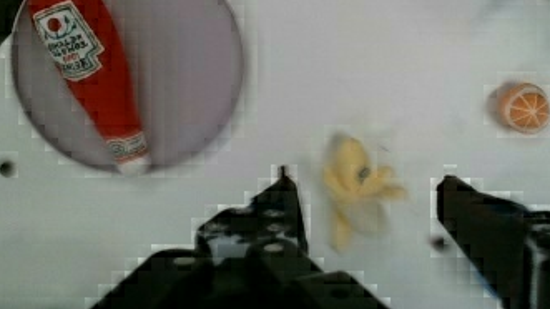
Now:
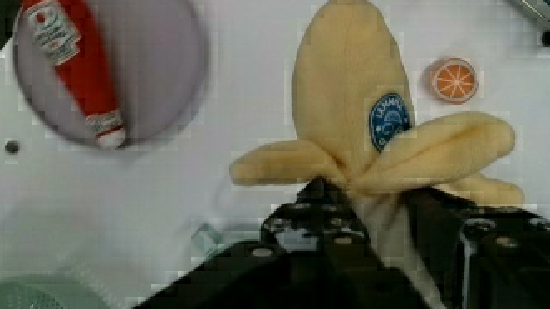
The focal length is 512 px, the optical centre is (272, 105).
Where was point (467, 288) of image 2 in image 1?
on the gripper
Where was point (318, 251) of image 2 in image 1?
on the gripper
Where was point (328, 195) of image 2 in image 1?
on the gripper
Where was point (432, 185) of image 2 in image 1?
moved
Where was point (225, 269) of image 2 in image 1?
on the gripper
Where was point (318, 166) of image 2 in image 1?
moved
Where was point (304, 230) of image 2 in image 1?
on the gripper
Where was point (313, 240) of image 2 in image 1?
on the gripper
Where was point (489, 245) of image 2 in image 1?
on the gripper
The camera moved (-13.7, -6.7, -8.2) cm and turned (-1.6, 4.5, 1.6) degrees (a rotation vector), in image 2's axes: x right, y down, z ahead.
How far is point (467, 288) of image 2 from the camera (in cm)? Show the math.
Same point in image 1: it moves with the camera, so can't triangulate
Depth by eye ≈ 12.6 cm
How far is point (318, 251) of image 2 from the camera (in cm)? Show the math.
Same point in image 1: it moves with the camera, so can't triangulate
Depth by eye ≈ 11.0 cm
